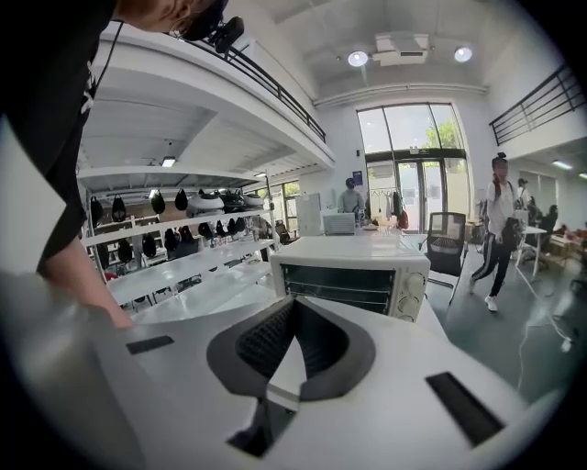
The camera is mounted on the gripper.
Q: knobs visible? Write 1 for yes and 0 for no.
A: 1
